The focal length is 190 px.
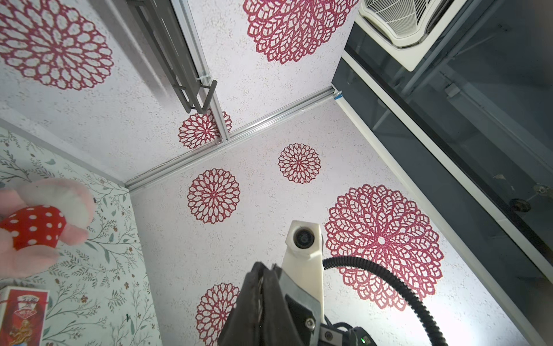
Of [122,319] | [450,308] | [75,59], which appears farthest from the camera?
[450,308]

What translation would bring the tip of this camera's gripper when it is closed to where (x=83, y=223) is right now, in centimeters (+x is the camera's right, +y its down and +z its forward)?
(-34.4, 4.5, 28.4)

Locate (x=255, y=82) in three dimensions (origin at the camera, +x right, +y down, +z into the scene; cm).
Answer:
(-1.5, -27.8, 64.3)

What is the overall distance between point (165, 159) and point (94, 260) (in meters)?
0.394

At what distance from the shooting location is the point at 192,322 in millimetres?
608

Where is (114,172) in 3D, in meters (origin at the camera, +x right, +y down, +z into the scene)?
(-0.517, 0.003, 0.688)

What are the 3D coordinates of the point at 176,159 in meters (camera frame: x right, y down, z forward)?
(-0.337, -0.045, 0.783)

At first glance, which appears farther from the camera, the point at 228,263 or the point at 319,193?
the point at 319,193

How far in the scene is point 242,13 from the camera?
1.501ft

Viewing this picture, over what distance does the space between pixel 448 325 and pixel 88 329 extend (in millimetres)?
904

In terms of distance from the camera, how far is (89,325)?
1.232 ft

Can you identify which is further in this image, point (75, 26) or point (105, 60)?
point (105, 60)

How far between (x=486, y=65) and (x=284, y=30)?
1974 millimetres

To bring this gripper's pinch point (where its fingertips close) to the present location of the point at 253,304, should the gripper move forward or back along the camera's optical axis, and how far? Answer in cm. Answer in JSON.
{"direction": "back", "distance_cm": 2.3}

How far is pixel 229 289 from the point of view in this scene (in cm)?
63.7

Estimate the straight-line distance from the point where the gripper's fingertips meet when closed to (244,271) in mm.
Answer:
622

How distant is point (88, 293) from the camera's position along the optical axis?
402mm

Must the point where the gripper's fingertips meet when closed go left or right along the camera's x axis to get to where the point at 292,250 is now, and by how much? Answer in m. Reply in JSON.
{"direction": "right", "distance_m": 0.034}

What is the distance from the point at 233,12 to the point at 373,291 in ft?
2.743

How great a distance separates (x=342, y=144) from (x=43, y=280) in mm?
884

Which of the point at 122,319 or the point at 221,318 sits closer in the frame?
the point at 122,319

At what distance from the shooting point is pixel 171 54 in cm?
34.6

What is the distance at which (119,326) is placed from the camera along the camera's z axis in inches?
17.25

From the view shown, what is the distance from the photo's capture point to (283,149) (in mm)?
797

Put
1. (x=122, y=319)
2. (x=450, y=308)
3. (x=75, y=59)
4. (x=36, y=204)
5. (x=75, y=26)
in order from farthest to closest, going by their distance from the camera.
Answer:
(x=450, y=308)
(x=122, y=319)
(x=75, y=59)
(x=75, y=26)
(x=36, y=204)

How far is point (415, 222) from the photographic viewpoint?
661 mm

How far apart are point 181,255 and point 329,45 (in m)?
0.853
